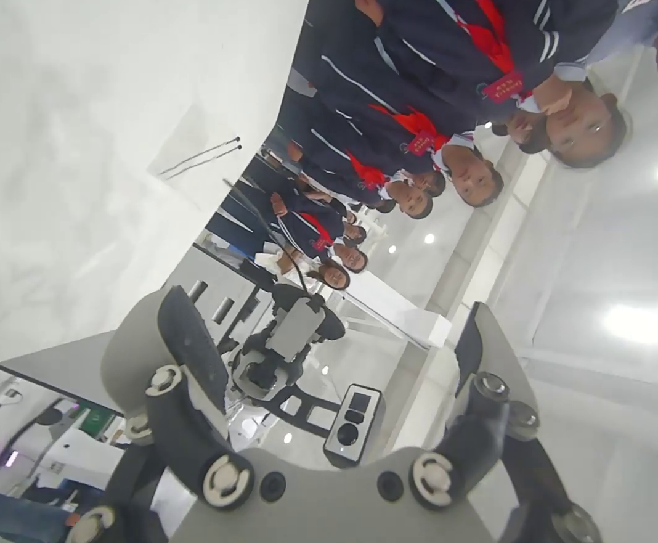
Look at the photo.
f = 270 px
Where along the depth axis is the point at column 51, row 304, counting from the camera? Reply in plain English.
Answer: In camera coordinates, the point at column 51, row 304 has a depth of 27 cm.
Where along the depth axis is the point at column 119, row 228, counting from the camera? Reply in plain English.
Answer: In camera coordinates, the point at column 119, row 228 has a depth of 31 cm.
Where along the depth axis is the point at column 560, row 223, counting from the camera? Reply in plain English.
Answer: In camera coordinates, the point at column 560, row 223 has a depth of 321 cm.
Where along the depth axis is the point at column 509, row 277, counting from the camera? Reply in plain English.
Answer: In camera coordinates, the point at column 509, row 277 has a depth of 335 cm.
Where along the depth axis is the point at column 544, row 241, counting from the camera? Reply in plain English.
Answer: In camera coordinates, the point at column 544, row 241 has a depth of 325 cm.
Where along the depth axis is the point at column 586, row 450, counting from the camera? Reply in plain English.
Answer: In camera coordinates, the point at column 586, row 450 has a depth of 245 cm.
